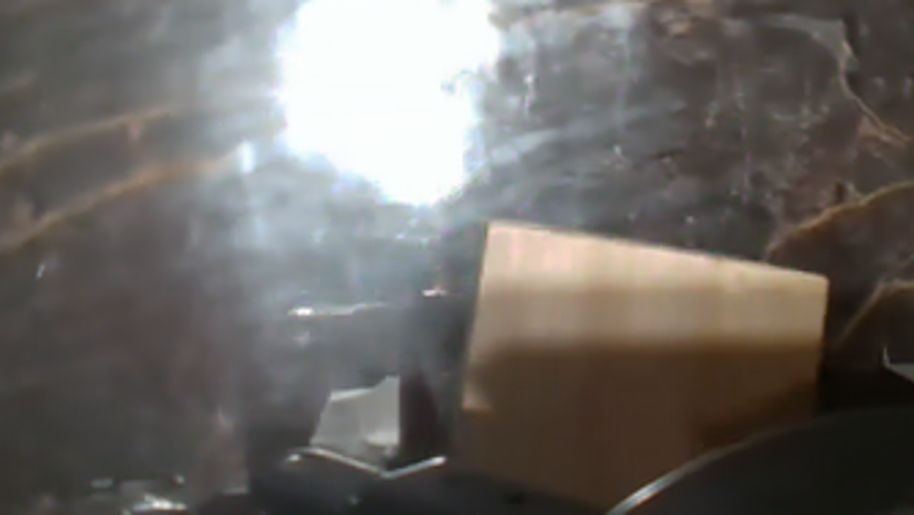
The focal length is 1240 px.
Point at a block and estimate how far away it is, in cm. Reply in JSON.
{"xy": [644, 357], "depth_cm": 20.9}
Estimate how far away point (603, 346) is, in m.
0.209
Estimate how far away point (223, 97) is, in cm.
27.3
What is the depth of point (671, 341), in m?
0.209
